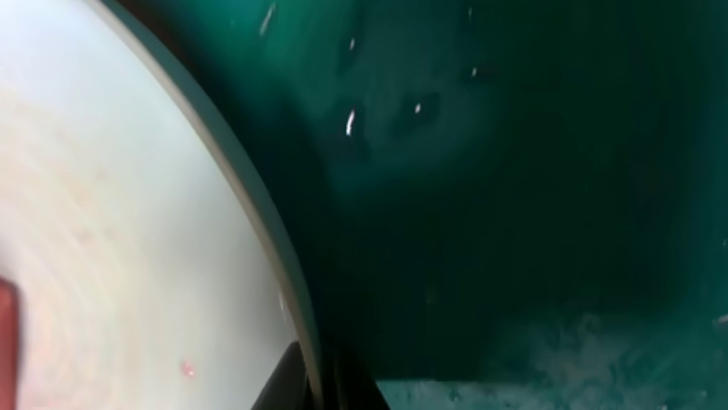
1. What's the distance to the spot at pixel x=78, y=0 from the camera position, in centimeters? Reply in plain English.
Looking through the camera, the spot at pixel x=78, y=0 is about 9.1 cm away.
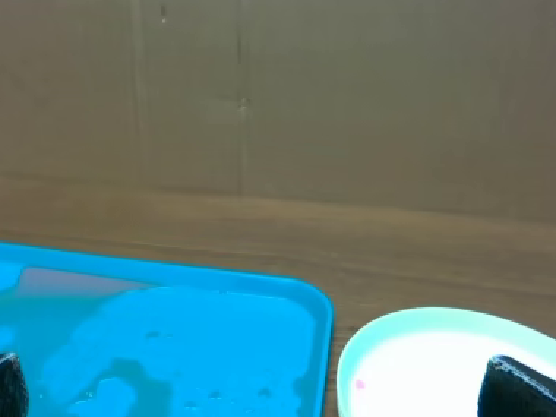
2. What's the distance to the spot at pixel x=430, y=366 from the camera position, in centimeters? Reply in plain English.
Looking through the camera, the spot at pixel x=430, y=366 is about 35.0 cm away.
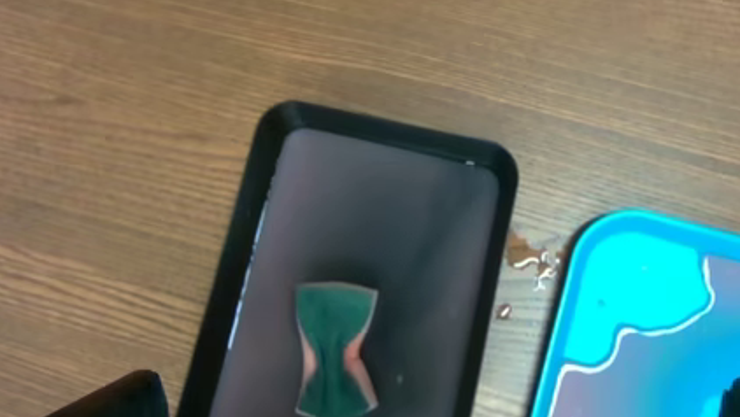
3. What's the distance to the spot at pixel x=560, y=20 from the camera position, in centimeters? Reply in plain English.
Looking through the camera, the spot at pixel x=560, y=20 is about 44.2 cm away.
